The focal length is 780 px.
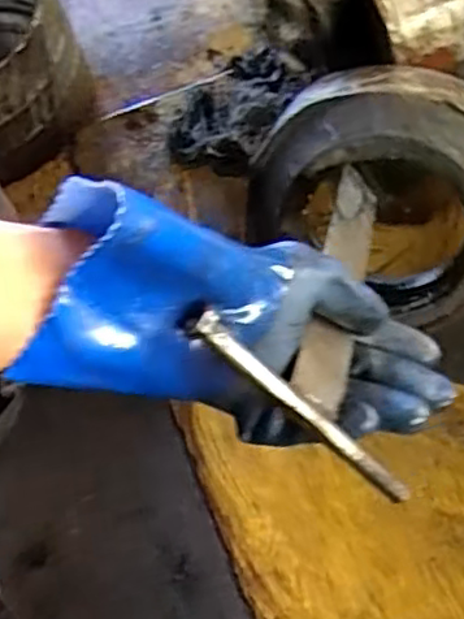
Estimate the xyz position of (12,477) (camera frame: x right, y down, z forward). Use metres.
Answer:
(-0.195, 0.150, 0.718)

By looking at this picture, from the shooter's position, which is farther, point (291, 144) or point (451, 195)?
point (451, 195)

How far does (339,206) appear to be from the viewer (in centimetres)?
52.7

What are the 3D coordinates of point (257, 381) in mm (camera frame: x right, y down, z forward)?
(13, 35, 383)

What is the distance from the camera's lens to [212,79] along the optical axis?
86.3 centimetres

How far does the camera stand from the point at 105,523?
701mm

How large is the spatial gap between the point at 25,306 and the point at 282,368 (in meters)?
0.129

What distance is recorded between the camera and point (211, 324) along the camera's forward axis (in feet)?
1.202

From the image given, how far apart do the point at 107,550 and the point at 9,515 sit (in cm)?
9.3

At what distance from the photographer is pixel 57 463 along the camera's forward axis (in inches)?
28.14

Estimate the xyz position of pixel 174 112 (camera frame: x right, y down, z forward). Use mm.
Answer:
(-61, -213, 849)

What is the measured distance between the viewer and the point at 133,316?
1.209 ft

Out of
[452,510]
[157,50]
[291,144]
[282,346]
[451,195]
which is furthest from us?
[157,50]

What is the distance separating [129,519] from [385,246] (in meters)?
0.350

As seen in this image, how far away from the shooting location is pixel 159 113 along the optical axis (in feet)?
2.830

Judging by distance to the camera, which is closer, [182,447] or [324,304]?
[324,304]

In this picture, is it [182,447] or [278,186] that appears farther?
[182,447]

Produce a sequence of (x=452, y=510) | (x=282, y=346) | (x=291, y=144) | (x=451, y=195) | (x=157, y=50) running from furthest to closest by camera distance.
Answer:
(x=157, y=50) → (x=451, y=195) → (x=452, y=510) → (x=291, y=144) → (x=282, y=346)

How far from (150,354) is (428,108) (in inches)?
11.34

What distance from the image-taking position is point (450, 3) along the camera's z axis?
621 millimetres

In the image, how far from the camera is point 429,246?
765 millimetres

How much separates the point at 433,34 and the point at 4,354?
43.2 centimetres

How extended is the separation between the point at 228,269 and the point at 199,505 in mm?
371
